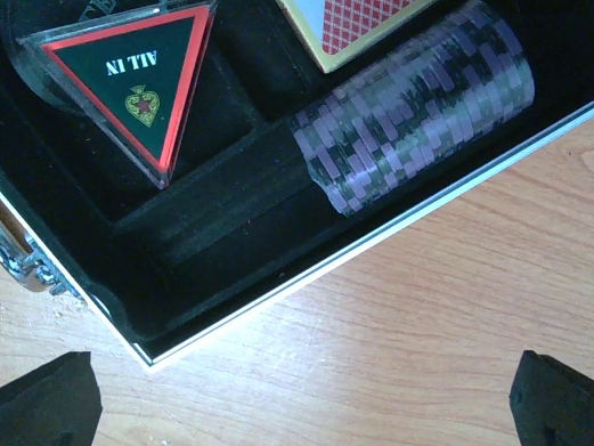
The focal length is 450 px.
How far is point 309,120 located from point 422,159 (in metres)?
0.038

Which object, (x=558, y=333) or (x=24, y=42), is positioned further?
(x=558, y=333)

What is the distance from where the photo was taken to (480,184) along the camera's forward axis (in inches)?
7.21

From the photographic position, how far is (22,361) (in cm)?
21.8

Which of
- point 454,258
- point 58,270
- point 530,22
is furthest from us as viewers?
point 454,258

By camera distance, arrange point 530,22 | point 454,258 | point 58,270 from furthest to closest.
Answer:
1. point 454,258
2. point 58,270
3. point 530,22

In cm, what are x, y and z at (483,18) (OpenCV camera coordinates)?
(5.5, -6.0, 12.8)

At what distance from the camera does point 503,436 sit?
0.218 meters

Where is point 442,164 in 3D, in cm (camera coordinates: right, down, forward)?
(5.0, -2.0, 15.1)

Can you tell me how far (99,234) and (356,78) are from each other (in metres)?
0.111

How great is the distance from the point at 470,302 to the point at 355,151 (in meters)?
0.104

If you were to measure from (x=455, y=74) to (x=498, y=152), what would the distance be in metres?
0.034

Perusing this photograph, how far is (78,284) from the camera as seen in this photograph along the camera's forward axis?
6.38 inches

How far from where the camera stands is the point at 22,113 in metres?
0.164

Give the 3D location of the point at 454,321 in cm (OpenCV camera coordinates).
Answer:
(7.1, 4.4, 20.2)

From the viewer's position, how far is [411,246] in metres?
0.193

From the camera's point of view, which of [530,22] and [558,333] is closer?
[530,22]

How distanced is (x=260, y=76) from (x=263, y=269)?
0.238ft

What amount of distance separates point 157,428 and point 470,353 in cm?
15.8

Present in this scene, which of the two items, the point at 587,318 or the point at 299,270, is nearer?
the point at 299,270

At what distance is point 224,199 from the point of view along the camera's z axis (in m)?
0.182

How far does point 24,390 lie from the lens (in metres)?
0.073

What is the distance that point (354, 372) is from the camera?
21.2 cm
